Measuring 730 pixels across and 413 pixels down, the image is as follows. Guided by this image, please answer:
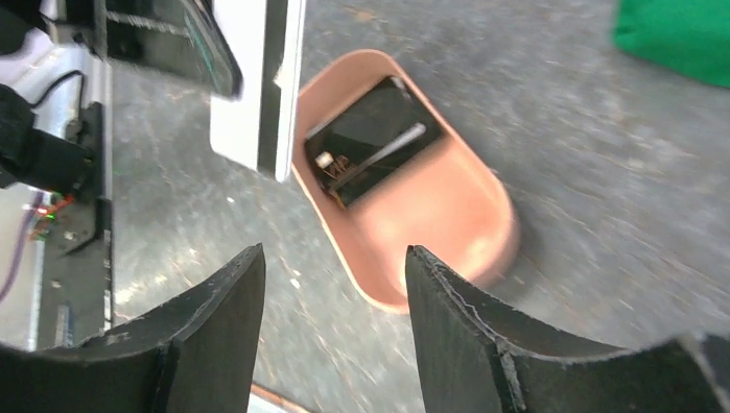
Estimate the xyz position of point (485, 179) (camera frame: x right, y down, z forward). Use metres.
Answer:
(0.073, -0.016, 0.280)

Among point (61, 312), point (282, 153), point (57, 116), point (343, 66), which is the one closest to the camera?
point (282, 153)

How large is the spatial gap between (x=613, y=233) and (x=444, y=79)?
156 millimetres

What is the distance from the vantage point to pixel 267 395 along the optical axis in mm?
316

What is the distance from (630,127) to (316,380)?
0.250m

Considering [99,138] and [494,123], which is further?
[99,138]

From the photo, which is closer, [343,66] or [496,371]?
[496,371]

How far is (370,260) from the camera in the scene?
305 mm

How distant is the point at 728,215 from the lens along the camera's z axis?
0.234 meters

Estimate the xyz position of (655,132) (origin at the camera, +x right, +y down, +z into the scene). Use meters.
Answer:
(0.162, -0.041, 0.260)

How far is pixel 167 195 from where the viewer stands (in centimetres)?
44.3

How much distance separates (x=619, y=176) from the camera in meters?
0.261

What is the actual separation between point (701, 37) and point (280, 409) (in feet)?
1.055

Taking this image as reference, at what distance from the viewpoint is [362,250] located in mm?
308

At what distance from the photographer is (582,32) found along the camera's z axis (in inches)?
11.72

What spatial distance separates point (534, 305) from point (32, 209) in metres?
0.598

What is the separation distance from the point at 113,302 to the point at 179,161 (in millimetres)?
155

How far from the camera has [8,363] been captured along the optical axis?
0.122 ft

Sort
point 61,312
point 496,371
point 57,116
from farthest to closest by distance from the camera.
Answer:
point 57,116, point 61,312, point 496,371

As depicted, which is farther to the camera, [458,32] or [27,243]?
[27,243]

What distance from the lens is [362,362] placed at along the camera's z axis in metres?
0.295

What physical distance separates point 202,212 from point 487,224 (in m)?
0.260

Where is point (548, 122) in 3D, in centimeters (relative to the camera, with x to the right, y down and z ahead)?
(11.5, -5.3, 29.0)
